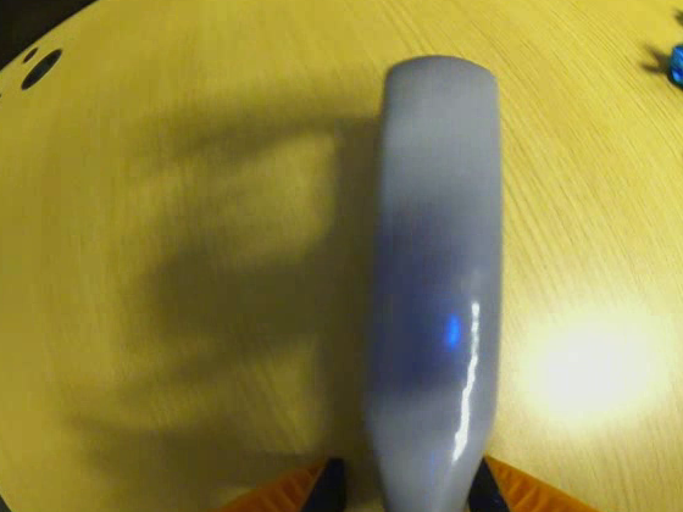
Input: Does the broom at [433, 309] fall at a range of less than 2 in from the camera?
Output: no
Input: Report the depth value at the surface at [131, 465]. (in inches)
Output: roughly 5.7 in
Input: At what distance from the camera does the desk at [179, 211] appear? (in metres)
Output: roughly 0.165 m
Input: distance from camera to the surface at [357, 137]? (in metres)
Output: roughly 0.157 m
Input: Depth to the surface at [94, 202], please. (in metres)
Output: roughly 0.177 m
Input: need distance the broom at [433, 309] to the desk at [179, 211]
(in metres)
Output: roughly 0.126 m
